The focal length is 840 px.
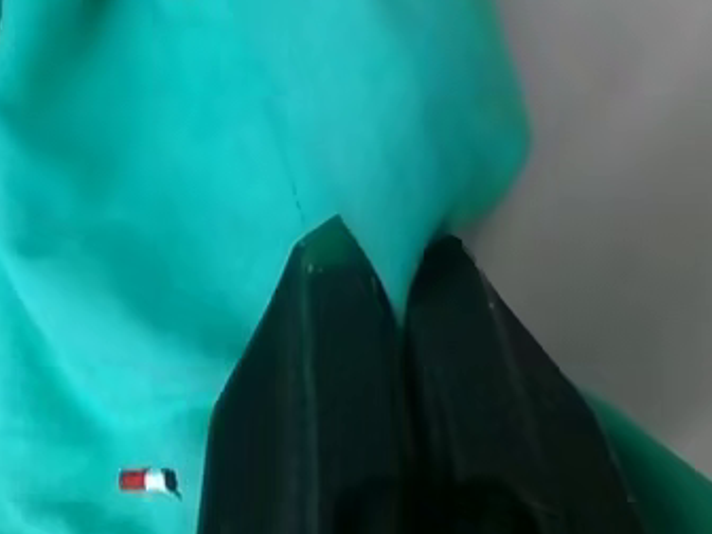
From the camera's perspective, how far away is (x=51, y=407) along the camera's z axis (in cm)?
15.4

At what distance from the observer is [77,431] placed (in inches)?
6.01

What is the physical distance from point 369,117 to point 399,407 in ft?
0.085

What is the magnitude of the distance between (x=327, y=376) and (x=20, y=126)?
0.327 ft

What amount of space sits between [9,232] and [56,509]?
0.054 metres

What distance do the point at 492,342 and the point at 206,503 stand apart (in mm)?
26

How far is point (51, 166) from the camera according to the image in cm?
14.2

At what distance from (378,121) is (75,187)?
8.4 cm

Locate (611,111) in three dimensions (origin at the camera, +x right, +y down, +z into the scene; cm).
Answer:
(4.3, -2.7, 14.4)

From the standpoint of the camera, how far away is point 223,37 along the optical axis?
138 millimetres

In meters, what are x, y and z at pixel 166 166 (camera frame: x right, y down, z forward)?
(-0.033, -0.017, 0.141)

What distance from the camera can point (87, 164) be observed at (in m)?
0.143

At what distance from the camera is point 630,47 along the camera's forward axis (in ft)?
0.476

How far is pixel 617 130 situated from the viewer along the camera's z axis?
14.3 cm

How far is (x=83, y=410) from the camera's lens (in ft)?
0.495

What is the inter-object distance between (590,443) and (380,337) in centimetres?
1.8

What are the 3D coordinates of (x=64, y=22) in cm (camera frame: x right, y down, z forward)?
(-5.3, -4.4, 14.5)

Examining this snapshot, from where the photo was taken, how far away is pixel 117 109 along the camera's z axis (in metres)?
0.145
